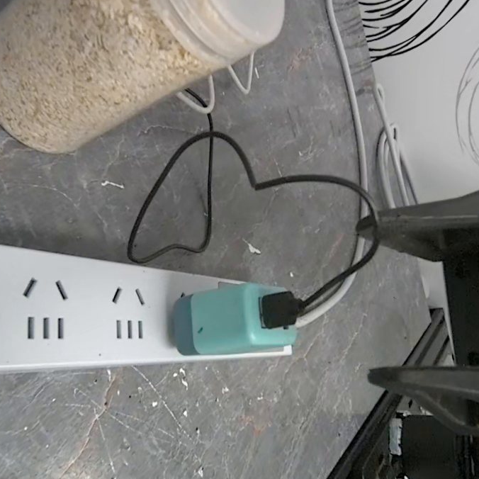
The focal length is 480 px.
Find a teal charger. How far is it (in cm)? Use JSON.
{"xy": [218, 323], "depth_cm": 22.6}
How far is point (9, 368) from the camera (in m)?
0.172
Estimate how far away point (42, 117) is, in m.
0.204
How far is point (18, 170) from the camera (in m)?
0.219
